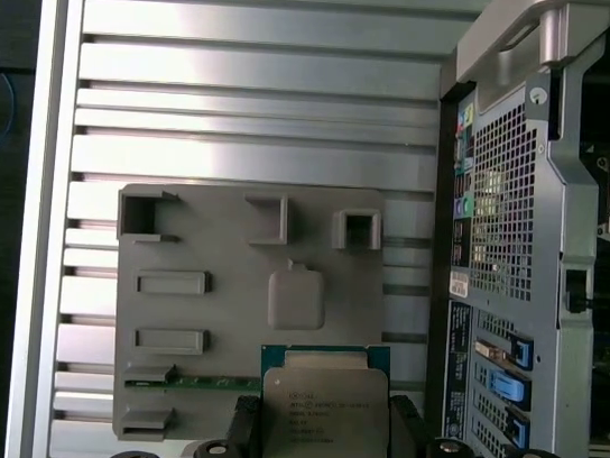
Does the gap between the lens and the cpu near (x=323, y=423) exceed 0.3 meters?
No

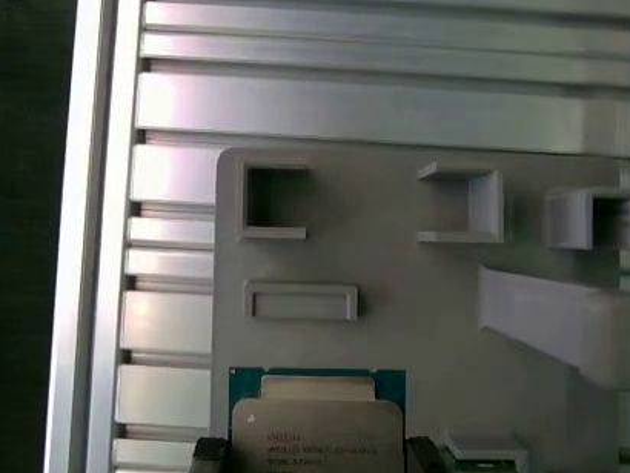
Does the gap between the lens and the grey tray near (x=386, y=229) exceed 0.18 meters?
Yes

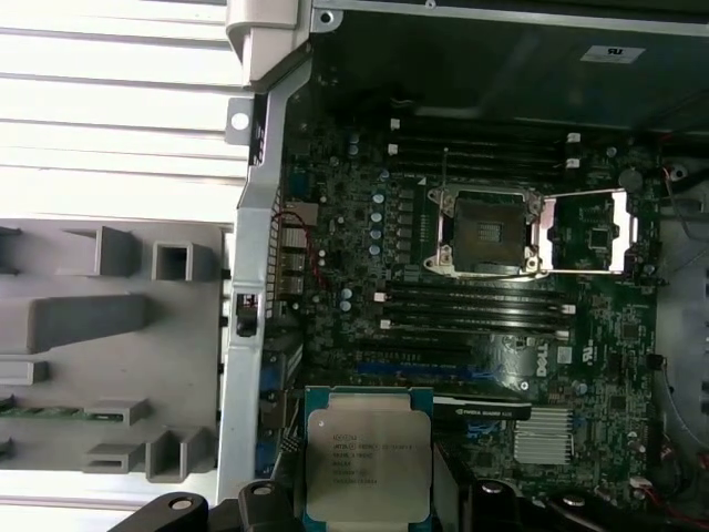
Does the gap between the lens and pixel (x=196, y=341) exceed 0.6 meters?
No

